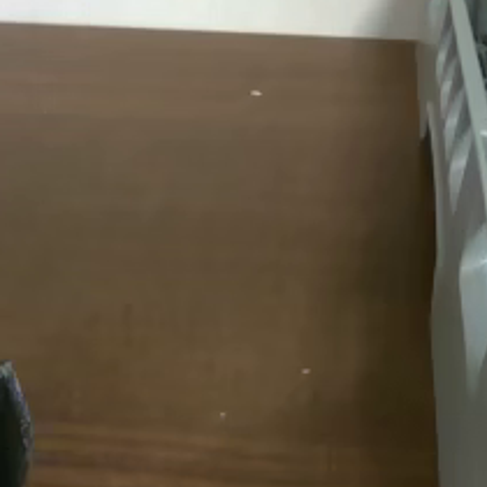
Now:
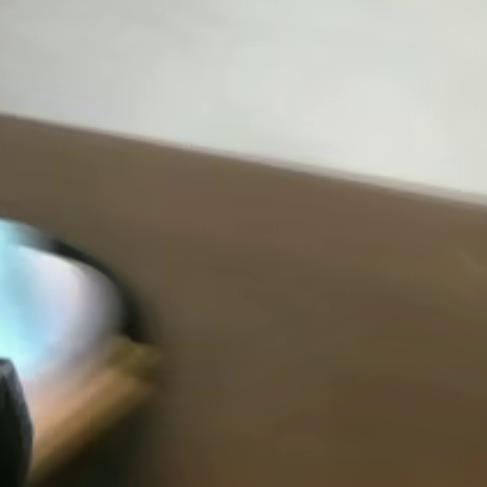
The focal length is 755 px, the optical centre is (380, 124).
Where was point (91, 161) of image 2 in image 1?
out of view
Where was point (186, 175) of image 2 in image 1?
out of view
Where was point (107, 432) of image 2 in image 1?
out of view
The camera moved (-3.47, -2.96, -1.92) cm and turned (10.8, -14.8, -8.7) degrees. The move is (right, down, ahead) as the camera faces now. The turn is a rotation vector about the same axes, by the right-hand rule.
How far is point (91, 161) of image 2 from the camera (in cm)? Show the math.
Same point in image 1: out of view, so can't triangulate
Estimated depth ≈ 66.0 cm
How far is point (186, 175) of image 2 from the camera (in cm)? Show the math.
Same point in image 1: out of view, so can't triangulate
Estimated depth ≈ 65.3 cm
